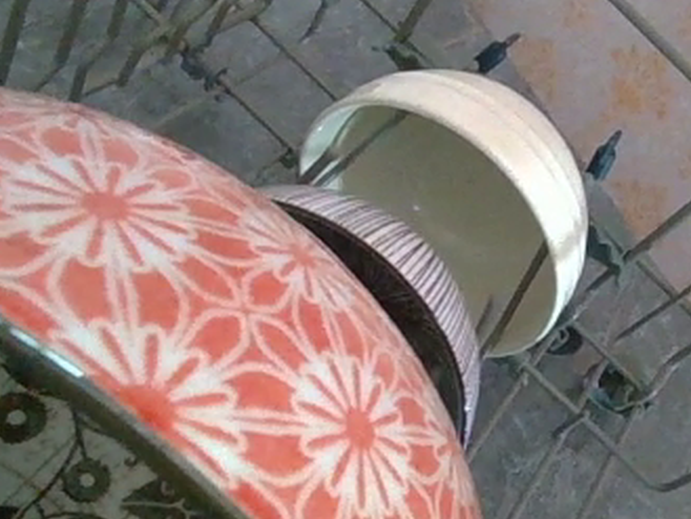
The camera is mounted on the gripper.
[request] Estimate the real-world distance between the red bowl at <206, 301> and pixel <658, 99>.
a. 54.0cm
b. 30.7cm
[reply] a
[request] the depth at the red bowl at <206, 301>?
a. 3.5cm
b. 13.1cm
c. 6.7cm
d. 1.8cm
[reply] c
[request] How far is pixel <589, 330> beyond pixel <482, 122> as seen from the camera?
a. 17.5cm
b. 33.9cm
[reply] a
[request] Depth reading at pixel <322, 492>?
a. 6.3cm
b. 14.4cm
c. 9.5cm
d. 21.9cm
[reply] a
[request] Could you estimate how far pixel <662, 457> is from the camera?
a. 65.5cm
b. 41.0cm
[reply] b
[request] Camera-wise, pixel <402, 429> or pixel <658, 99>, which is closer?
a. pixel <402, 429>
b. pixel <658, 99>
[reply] a
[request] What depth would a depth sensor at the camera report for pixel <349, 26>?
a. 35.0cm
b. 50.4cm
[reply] b
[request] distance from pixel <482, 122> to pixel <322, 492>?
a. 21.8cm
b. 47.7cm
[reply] a
